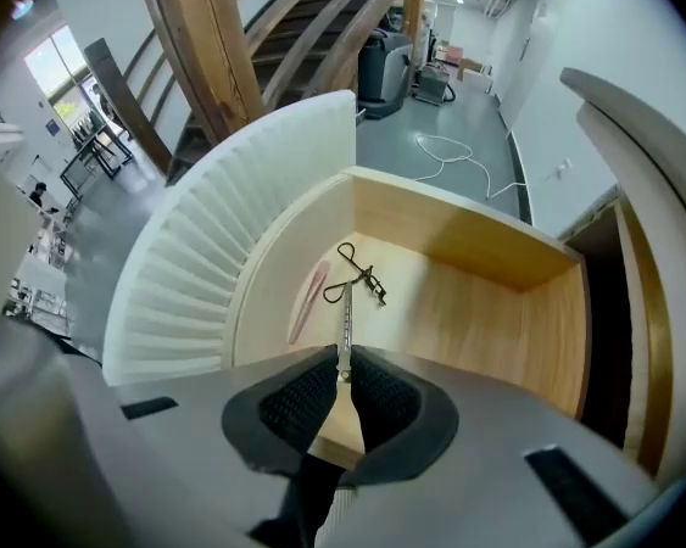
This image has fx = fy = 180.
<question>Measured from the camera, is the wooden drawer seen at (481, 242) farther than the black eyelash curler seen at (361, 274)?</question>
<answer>No.</answer>
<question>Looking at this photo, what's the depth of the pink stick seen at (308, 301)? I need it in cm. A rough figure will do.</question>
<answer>Approximately 22 centimeters.</answer>
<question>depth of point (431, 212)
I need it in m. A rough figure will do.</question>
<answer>I'd estimate 0.17 meters.</answer>
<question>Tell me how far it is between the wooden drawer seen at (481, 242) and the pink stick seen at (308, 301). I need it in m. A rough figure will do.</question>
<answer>Roughly 0.21 meters in a straight line.</answer>
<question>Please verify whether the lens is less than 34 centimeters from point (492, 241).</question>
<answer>Yes.</answer>
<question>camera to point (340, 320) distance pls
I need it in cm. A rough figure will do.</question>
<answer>Depth: 22 centimeters.</answer>
